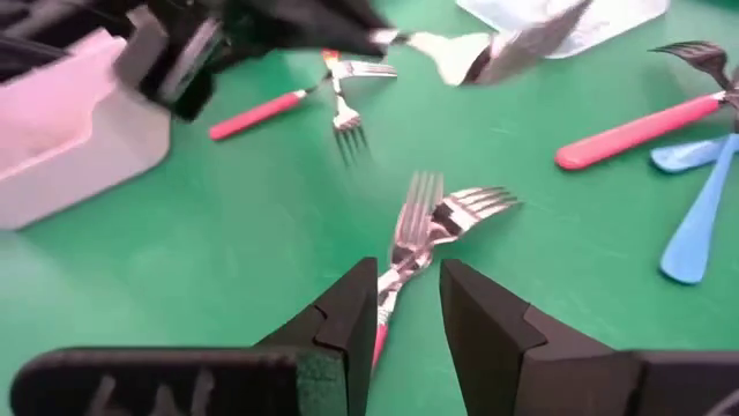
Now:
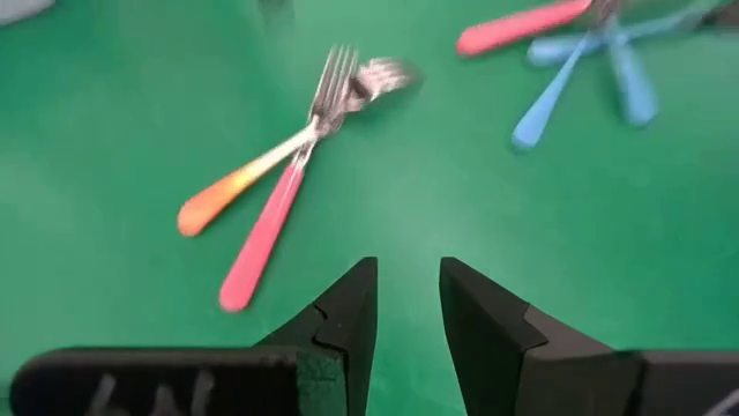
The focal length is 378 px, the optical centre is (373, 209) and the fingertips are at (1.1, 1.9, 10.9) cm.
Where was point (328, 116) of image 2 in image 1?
[413, 254]
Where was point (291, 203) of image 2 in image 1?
[379, 354]
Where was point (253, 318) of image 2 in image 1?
out of view
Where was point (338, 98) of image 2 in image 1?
[425, 232]
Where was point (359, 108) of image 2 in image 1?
[451, 239]
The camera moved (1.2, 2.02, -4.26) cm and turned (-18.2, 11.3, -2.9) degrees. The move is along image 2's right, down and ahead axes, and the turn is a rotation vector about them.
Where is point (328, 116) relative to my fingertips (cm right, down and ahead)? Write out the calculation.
Same point in image 1: (413, 254)
Lens distortion: small
Corrected for the turn = (413, 254) rotated by (18.2, -11.3, 2.9) degrees = (338, 132)
Disparity in y = 132 - 116 = 16 px
Pixels from centre = 132 - 209 = -77 px
Depth = (focal length · move down - pixels from centre · move ahead) / disparity = (378 · 2.02 - (-77) · (-4.26)) / 16 = (763.56 - 328.02) / 16 = 435.54 / 16 = 27.2 cm
Right of the camera = (x - centre x) · depth / focal length = (328 - 373) · 27.2 / 378 = -3.2 cm
Down from the camera = (y - centre y) · depth / focal length = (116 - 209) · 27.2 / 378 = -6.7 cm
From the fingertips = (right, down, depth) - fingertips = (-3.2, -6.7, 27.2) - (1.1, 1.9, 10.9) = (-4.3, -8.6, 16.3) cm
Would closing now pinch that exact spot? no
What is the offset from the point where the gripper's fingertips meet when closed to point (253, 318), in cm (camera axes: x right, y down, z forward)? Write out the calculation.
Same point in image 1: out of view, so can't triangulate
Depth by eye ≈ 23.1 cm
Right of the camera = (x - centre x) · depth / focal length = (253 - 373) · 23.1 / 378 = -7.3 cm
Down from the camera = (y - centre y) · depth / focal length = (318 - 209) · 23.1 / 378 = 6.7 cm
From the fingertips = (right, down, depth) - fingertips = (-7.3, 6.7, 23.1) - (1.1, 1.9, 10.9) = (-8.4, 4.8, 12.2) cm
Would closing now pinch that exact spot? no
